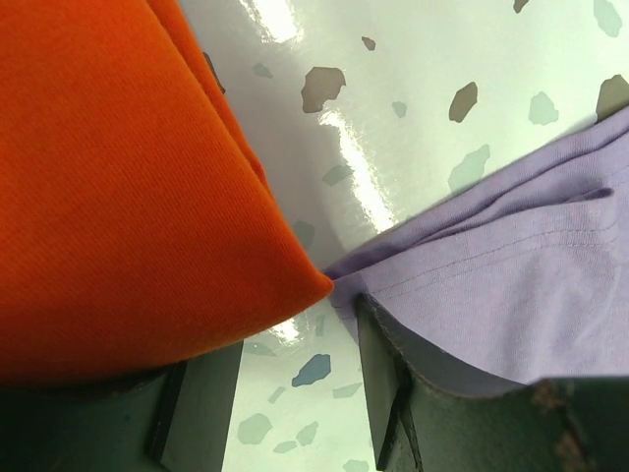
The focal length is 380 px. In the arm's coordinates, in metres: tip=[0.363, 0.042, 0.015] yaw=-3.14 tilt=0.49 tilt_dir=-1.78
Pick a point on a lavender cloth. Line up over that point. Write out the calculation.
Lavender cloth: pixel (509, 274)
Where the gripper would land: (298, 294)
Offset right in the image: about 0.090 m
Offset up in the image: about 0.005 m
Image right, in the arm's axes = (cos(yaw), sin(yaw)) = (cos(-3.14), sin(-3.14)) = (-1.000, -0.002)
Image up, in the arm's axes = (-sin(yaw), cos(yaw)) = (0.002, -1.000)
Move = offset right * image right + offset up * image up = 0.090 * (-1.000, -0.002) + 0.005 * (0.002, -1.000) = (-0.090, -0.005) m
Goal = tip + move = (0.363, 0.042) + (-0.090, -0.005) = (0.273, 0.037) m
Distance to move = sqrt((-0.090)^2 + (-0.005)^2) = 0.090 m
Lined up before the move (within 0.02 m)? 0.090 >= 0.02, so no
